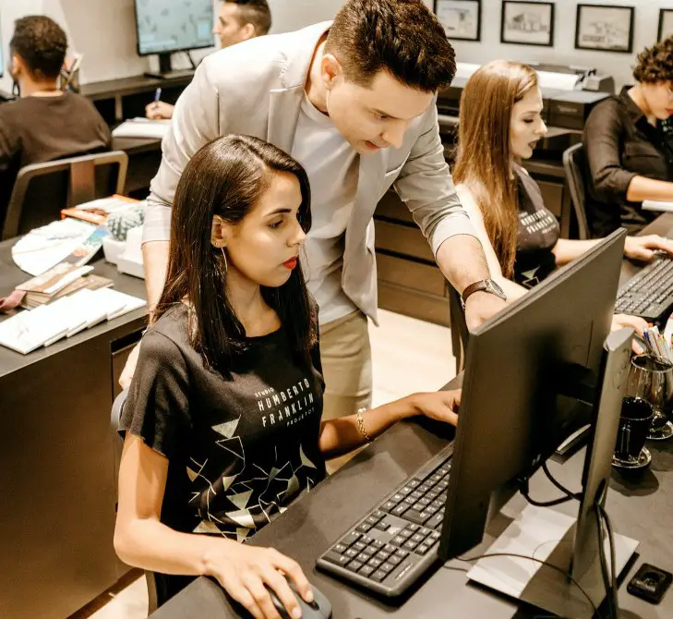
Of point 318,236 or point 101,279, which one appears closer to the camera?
point 318,236

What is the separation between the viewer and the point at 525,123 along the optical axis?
260cm

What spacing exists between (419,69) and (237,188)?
0.36 metres

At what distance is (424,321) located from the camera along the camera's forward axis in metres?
4.18

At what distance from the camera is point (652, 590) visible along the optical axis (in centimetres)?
119

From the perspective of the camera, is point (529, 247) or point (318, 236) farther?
point (529, 247)

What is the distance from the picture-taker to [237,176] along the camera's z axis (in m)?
1.44

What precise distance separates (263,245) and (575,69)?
309 cm

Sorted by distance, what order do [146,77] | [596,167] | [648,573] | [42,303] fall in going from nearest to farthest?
1. [648,573]
2. [42,303]
3. [596,167]
4. [146,77]

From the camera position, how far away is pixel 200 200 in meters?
1.44

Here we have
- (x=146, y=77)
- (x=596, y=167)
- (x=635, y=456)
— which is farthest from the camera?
(x=146, y=77)

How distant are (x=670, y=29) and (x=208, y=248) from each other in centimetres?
325

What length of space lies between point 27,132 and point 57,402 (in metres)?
1.89

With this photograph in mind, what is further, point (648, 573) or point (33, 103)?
point (33, 103)

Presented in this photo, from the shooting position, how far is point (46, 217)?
327 cm

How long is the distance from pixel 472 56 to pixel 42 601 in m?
3.42

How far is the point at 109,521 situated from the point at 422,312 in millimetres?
2176

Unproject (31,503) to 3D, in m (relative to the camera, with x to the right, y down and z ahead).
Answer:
(-0.72, 0.46, 2.11)

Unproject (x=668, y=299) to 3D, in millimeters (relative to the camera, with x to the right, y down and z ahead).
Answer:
(859, -25, 2305)

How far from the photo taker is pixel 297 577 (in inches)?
44.6

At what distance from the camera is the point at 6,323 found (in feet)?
7.06

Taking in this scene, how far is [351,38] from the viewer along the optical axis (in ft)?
4.99

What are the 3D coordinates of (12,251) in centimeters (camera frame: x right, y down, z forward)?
(-95, -17, 261)
